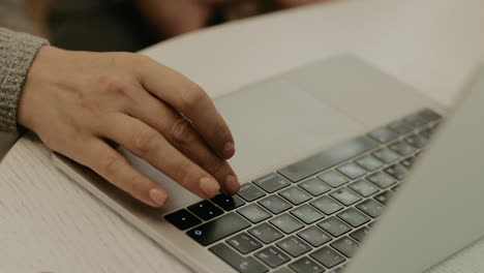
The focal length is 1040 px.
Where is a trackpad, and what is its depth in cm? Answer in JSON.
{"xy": [280, 125], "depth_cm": 91.8}
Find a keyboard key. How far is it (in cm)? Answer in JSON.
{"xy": [328, 158], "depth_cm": 88.2}
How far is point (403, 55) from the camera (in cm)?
108.7
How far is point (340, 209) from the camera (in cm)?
82.7
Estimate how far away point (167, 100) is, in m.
0.826
